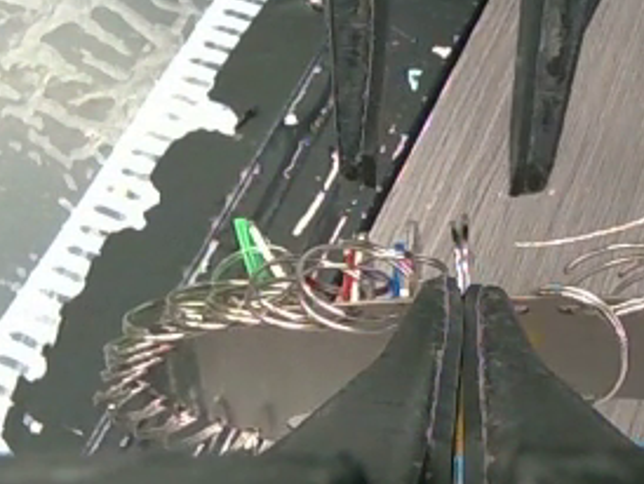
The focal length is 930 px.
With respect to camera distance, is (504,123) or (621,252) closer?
(621,252)

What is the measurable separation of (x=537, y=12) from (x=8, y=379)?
0.338 m

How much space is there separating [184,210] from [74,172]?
0.059 metres

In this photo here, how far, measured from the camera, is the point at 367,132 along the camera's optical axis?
14.2 centimetres

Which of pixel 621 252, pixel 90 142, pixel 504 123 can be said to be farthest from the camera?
pixel 90 142

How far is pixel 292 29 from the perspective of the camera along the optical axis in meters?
0.469

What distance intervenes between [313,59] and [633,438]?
23.4cm

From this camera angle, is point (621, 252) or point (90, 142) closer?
point (621, 252)

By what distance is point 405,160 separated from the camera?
0.430 meters

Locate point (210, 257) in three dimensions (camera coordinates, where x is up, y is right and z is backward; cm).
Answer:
(-0.6, -4.8, -42.3)

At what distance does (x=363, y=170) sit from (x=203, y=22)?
1.165 ft

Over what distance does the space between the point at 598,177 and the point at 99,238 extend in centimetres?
22.7

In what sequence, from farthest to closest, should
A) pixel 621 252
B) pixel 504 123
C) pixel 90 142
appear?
pixel 90 142, pixel 504 123, pixel 621 252

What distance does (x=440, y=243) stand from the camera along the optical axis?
16.06 inches

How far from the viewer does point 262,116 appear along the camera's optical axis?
1.476 feet

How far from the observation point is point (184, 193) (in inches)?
17.25

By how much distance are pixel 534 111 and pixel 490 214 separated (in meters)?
0.276

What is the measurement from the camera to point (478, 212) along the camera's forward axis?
411 mm

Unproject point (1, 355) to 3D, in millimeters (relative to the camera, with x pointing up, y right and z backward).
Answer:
(-48, -134, -420)

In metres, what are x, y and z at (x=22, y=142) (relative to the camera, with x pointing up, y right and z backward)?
(0.048, -0.141, -0.466)

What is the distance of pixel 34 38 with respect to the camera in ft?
1.618

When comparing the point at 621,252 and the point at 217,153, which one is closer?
the point at 621,252

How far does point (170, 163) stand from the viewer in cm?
44.7
